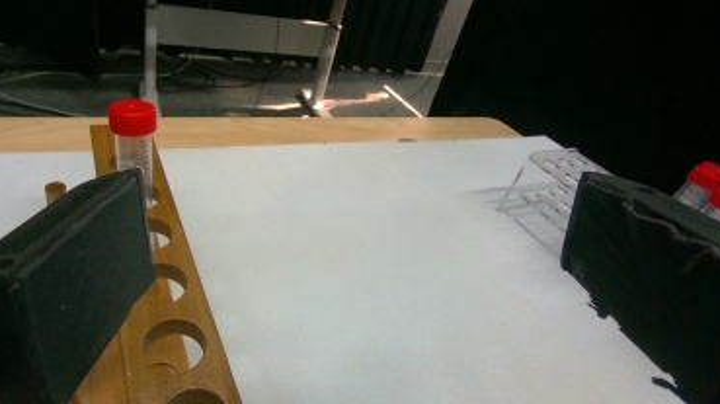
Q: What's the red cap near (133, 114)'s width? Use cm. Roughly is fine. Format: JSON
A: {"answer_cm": 2}
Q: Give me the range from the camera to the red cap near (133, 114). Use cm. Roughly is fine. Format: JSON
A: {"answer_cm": 19}
